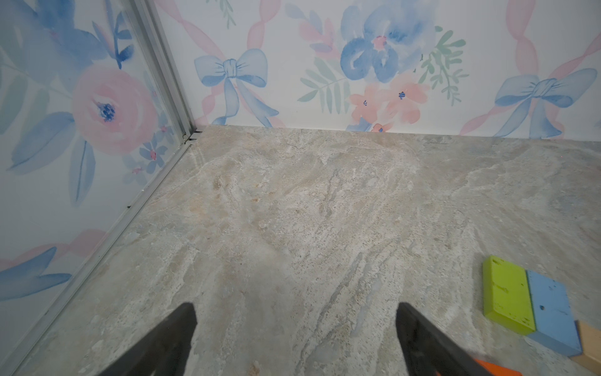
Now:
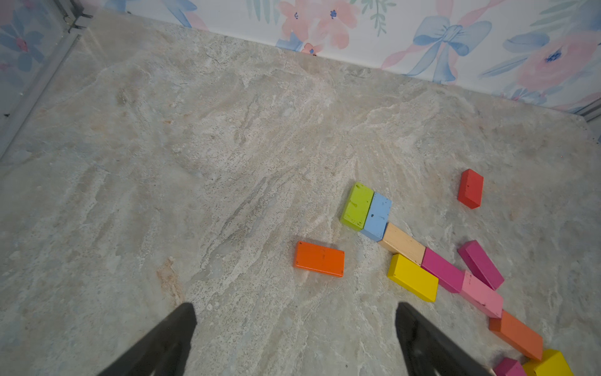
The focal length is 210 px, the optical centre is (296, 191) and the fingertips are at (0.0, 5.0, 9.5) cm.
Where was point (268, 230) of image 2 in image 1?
[379, 327]
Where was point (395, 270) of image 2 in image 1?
out of view
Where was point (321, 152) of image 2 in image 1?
[423, 221]
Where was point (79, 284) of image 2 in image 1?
out of view
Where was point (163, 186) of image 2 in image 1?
[249, 265]
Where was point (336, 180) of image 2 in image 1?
[456, 254]
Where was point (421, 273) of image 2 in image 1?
out of view
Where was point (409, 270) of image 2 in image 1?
out of view
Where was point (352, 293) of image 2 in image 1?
out of view
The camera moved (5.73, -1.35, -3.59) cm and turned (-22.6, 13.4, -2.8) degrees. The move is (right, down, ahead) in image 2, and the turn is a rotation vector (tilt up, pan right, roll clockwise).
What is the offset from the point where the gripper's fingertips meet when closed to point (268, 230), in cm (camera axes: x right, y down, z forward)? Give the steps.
Same point in image 1: (379, 327)
Lens distortion: small
Without the rotation = (379, 327) rotated by (22.6, -13.4, 2.8) degrees = (314, 227)
Disparity in x = 314 − 268 = 46 px
Pixels from centre = 314 − 296 = 18 px
Depth = (focal length × move right − pixels from centre × move ahead) / disparity = (210 × 5.73 − 18 × (-3.59)) / 46 = (1203.3 − (-64.62)) / 46 = 1267.92 / 46 = 27.6 cm
Right of the camera ≈ -3.7 cm
Down from the camera ≈ 4.8 cm
From the fingertips = (right, down, depth) − fingertips = (-3.7, 4.8, 27.6) − (0.0, 5.0, 9.5) = (-3.7, -0.2, 18.1) cm
Between the fingers? no
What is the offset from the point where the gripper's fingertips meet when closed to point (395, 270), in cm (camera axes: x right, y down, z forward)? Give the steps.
Same point in image 1: out of view, so can't triangulate
Estimated depth ≈ 26.4 cm
Right of the camera ≈ 12.5 cm
Down from the camera ≈ 9.3 cm
From the fingertips = (right, down, depth) − fingertips = (12.5, 9.3, 26.4) − (0.0, 5.0, 9.5) = (12.5, 4.3, 16.9) cm
Between the fingers? no
